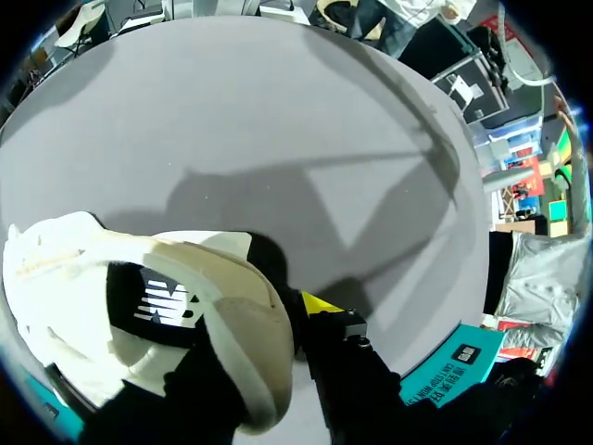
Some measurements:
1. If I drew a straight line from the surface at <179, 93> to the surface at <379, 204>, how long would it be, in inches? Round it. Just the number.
10
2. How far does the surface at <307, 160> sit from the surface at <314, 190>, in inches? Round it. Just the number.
1
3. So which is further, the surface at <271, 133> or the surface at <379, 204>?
surface at <379, 204>
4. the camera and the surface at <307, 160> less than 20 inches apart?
Yes
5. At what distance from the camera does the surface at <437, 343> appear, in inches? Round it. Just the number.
10
